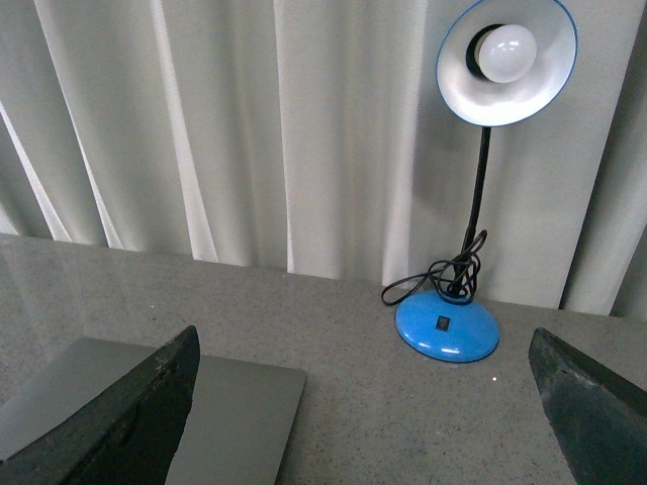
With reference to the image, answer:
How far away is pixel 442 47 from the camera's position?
1.209 ft

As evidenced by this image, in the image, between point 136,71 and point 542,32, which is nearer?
point 542,32

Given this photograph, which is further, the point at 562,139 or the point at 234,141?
the point at 234,141

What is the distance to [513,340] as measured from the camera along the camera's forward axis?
544 mm

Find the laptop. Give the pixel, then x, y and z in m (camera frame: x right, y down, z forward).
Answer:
(248,405), at (-0.082, 0.171, 0.433)

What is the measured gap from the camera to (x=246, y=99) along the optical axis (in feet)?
1.91

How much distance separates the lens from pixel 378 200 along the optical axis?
0.62 meters

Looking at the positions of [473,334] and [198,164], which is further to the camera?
[198,164]

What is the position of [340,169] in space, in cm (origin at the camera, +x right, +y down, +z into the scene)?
(2.3, -11.2, 57.7)

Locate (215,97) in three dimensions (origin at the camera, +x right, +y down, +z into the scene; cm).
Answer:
(-15.0, -20.9, 55.7)

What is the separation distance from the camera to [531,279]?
59.4 cm

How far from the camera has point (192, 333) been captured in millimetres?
96

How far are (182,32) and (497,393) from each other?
586 millimetres

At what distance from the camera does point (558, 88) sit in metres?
0.35

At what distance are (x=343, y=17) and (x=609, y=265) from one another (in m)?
0.48

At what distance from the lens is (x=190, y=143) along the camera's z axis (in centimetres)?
57.8

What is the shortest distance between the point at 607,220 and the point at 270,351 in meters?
0.47

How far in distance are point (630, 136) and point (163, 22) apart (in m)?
0.59
